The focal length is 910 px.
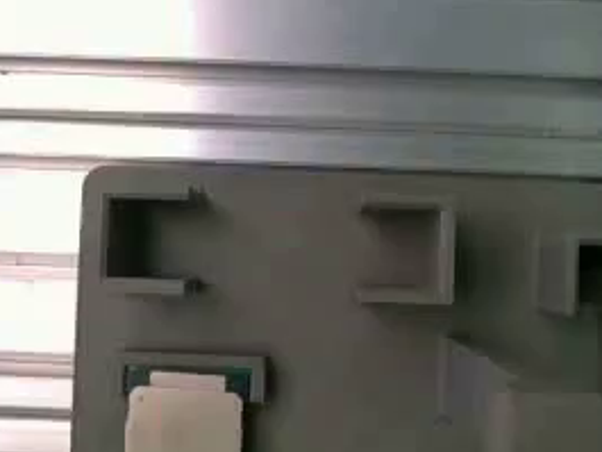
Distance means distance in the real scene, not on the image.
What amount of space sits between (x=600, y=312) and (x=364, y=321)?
0.090 metres

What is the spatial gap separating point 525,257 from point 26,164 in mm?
204

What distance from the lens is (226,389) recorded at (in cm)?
34.1

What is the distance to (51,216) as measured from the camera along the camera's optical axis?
36.2cm

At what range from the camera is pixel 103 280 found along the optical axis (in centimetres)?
31.4

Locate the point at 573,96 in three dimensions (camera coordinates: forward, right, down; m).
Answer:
(0.362, 0.110, -0.052)

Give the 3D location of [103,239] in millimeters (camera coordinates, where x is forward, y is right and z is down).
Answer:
(315, -69, 5)

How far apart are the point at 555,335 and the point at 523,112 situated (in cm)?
8.9

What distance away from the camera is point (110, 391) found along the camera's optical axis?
1.156ft

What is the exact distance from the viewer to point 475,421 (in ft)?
0.950

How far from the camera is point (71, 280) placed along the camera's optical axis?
36.1 cm

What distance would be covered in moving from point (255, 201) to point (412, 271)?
0.220ft

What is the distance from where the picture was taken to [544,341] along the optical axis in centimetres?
35.3

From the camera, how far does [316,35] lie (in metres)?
0.363

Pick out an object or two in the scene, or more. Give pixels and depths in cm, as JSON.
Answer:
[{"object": "cpu", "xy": [189, 437], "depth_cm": 33.7}]
